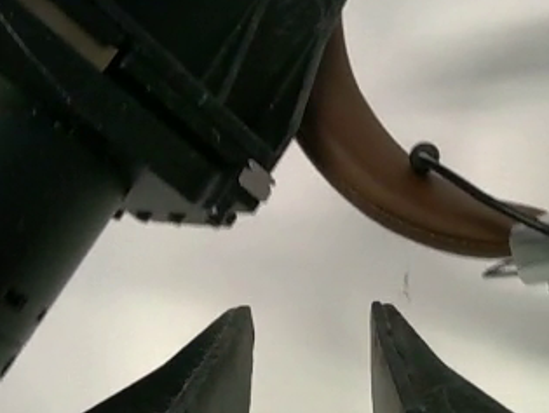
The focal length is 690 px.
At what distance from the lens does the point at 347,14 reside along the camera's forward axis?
372 mm

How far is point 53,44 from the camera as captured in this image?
143mm

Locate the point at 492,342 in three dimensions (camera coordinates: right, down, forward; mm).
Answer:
(92, 57, 281)

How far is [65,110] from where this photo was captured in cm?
14.9

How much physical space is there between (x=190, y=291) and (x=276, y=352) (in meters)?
0.084

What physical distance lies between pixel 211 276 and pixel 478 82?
197mm

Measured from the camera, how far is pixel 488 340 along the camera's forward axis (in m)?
0.282

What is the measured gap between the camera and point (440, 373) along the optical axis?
101 millimetres

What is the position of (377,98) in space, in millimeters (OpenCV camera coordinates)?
(52, -54, 347)

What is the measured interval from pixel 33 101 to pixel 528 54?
0.218 m

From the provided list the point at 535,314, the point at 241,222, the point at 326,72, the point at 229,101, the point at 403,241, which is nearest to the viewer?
the point at 229,101

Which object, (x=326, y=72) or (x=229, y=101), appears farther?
(x=326, y=72)

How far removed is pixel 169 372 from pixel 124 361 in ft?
1.246

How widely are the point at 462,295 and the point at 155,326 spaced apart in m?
0.226

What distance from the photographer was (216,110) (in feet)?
0.559

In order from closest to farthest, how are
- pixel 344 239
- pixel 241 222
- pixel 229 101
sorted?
1. pixel 229 101
2. pixel 344 239
3. pixel 241 222

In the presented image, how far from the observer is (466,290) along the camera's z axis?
11.58 inches

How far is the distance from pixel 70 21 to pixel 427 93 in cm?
21.1

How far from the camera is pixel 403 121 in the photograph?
33.4cm

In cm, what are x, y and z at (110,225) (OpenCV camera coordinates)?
(-11.7, 1.4, 50.8)

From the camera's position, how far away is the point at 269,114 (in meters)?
0.195

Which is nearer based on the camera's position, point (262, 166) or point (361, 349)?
point (262, 166)

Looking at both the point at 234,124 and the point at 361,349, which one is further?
the point at 361,349
